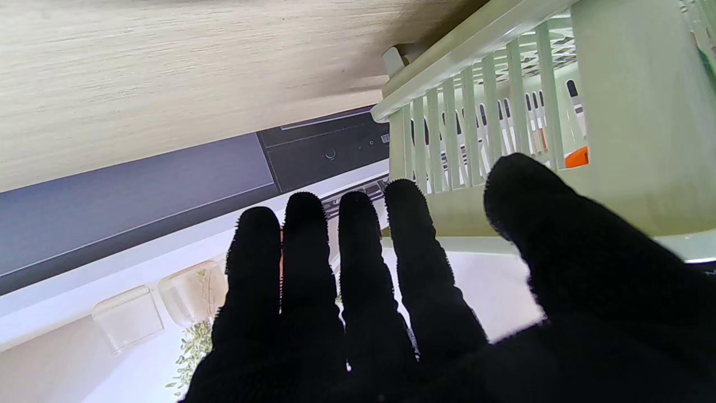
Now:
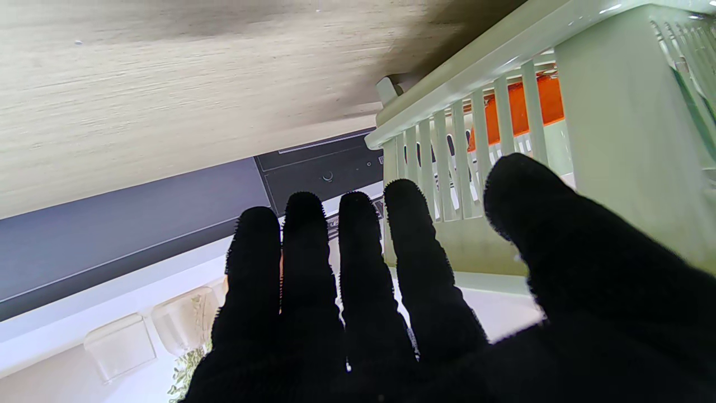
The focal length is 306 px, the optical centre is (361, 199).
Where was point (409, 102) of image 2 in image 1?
[415, 73]
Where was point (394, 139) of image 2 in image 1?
[400, 111]
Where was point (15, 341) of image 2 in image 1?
[24, 312]
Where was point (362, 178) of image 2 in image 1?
[367, 155]
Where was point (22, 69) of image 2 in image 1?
[30, 21]
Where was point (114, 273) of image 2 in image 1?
[119, 247]
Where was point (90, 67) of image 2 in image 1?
[98, 22]
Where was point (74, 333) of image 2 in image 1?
[82, 304]
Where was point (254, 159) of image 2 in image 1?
[256, 134]
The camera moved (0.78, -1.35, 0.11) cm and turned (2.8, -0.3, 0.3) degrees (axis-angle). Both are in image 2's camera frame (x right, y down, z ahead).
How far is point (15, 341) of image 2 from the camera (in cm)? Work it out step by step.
Same point in image 1: (24, 312)
Lens distortion: too large to triangulate
Depth ≈ 36.1 cm
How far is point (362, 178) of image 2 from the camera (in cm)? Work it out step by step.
Same point in image 1: (367, 155)
Lens distortion: small
Without the rotation = (367, 155) rotated by (-2.8, 0.3, -0.3) degrees = (368, 170)
Disparity in y = 170 - 178 = -8 px, too small to triangulate
Depth ≈ 61.6 cm
